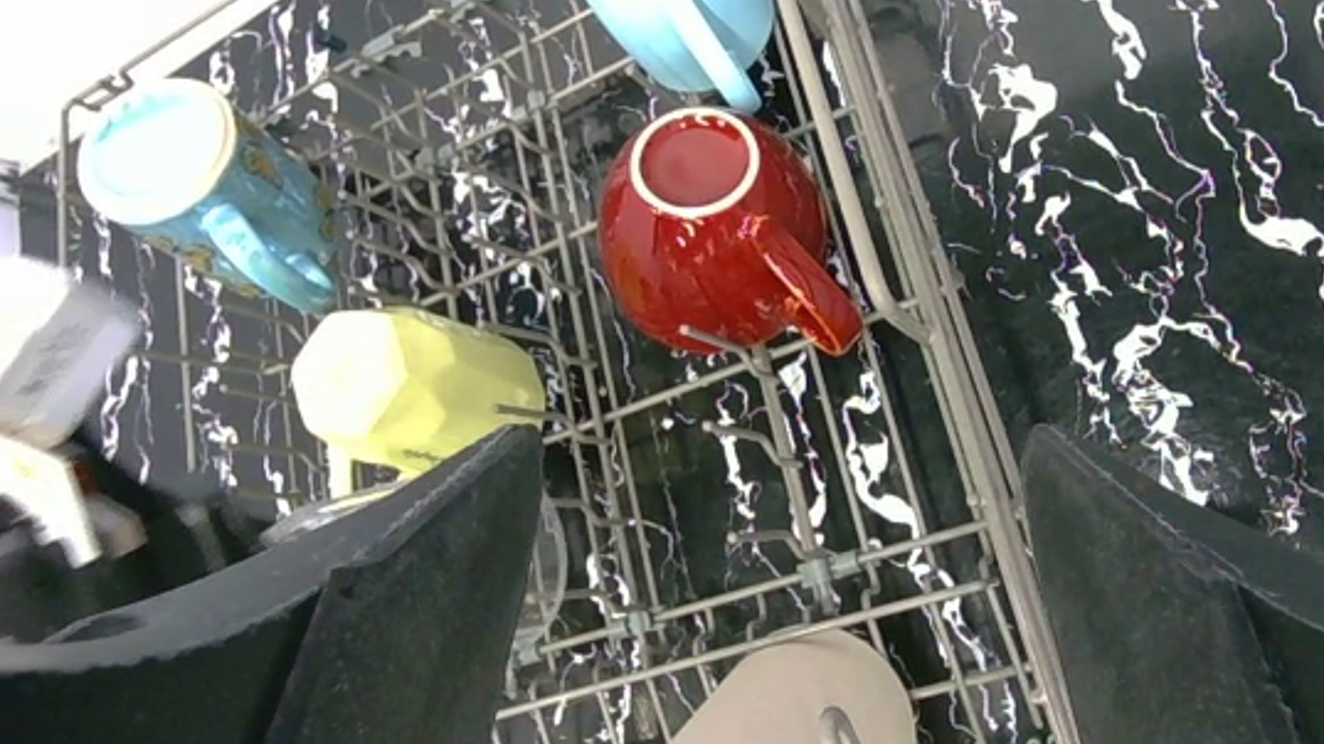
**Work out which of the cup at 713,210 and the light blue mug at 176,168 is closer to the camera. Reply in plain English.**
Comparing the cup at 713,210 and the light blue mug at 176,168, the smaller distance from the camera belongs to the cup.

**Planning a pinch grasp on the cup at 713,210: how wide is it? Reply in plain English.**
Measured across, the cup at 713,210 comes to 10.3cm.

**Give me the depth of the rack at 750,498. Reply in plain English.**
The depth of the rack at 750,498 is 51.2cm.

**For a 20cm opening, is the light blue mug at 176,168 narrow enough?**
yep

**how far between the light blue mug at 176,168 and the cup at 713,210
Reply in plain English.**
The actual distance between the light blue mug at 176,168 and the cup at 713,210 is close to 29.3cm.

